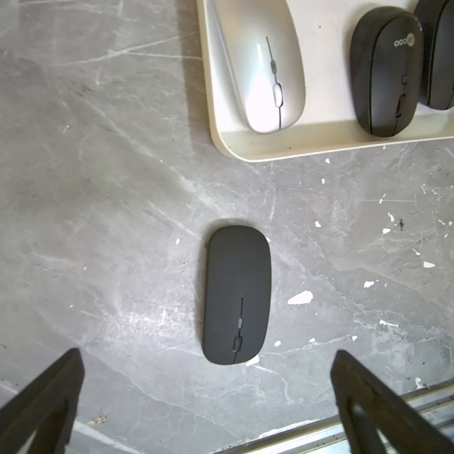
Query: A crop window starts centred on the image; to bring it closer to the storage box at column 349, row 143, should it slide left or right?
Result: Right
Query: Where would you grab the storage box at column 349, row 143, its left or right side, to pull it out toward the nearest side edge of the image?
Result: Right
